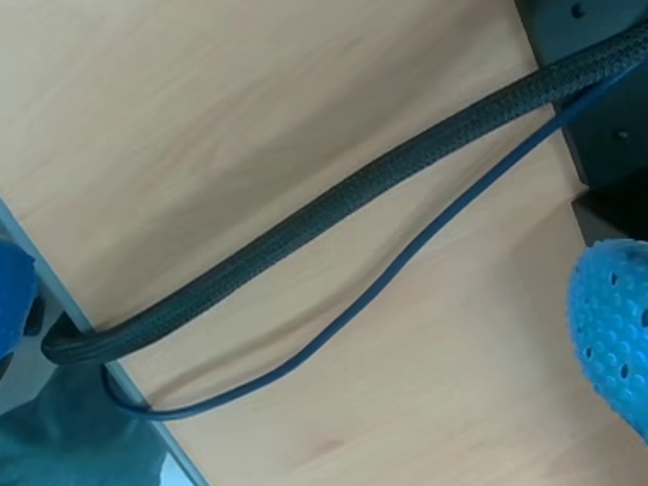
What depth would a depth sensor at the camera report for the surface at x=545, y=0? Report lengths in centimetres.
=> about 28.9 centimeters
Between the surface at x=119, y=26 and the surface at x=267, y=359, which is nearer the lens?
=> the surface at x=119, y=26
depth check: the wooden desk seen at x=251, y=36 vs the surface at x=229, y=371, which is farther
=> the surface at x=229, y=371
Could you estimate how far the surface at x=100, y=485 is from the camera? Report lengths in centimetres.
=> about 60.8 centimeters
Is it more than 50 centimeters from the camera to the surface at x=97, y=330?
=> nope
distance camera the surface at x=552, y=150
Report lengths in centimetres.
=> about 32.0 centimeters
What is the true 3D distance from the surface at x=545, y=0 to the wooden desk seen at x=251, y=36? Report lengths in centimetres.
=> about 12.1 centimeters
